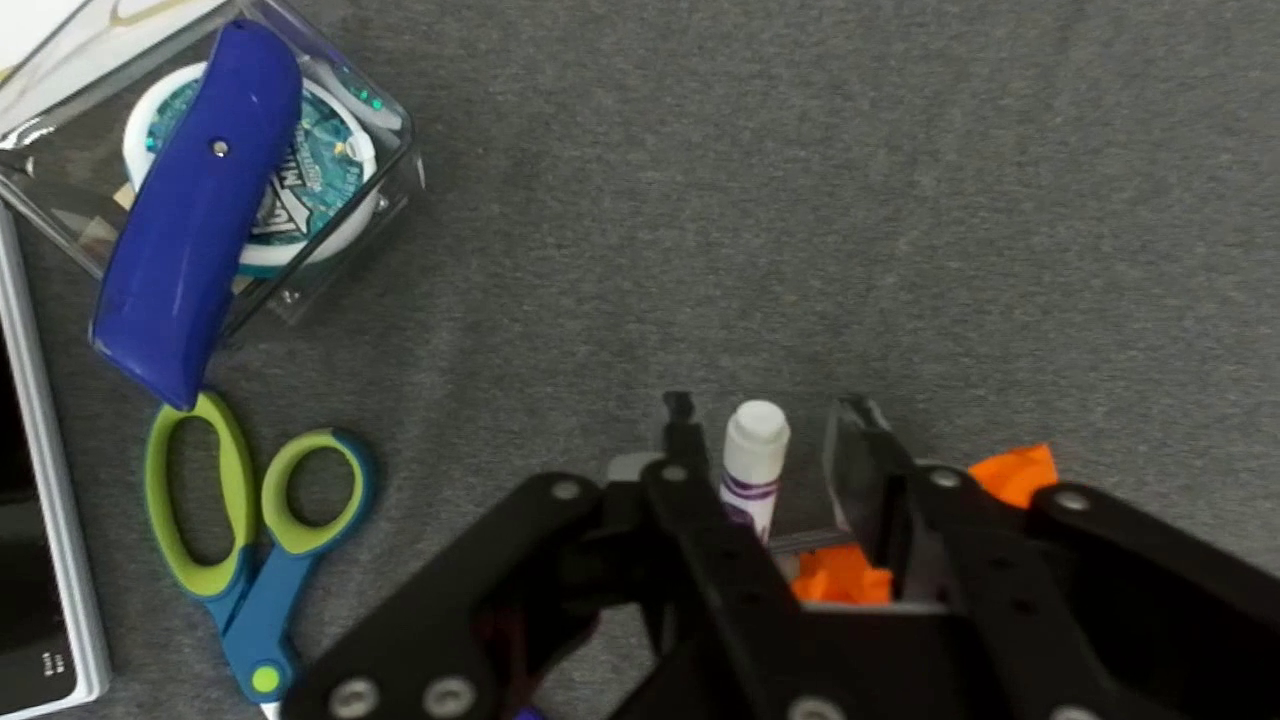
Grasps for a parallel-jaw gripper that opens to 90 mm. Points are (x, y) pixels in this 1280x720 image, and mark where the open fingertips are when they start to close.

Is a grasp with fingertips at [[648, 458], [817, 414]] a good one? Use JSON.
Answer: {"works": true}

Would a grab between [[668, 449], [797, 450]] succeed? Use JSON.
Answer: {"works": true}

